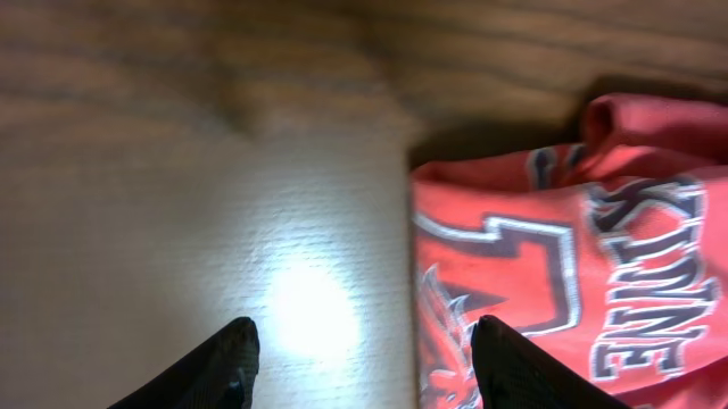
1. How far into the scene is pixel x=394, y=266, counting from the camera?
7.0 inches
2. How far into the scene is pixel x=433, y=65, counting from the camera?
5.8 inches
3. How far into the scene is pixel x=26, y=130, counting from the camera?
5.0 inches
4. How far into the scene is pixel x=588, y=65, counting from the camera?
6.3 inches
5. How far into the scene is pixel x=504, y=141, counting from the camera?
6.5 inches
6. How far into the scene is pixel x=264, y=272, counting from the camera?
6.4 inches
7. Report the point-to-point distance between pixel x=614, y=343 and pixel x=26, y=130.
9.4 inches
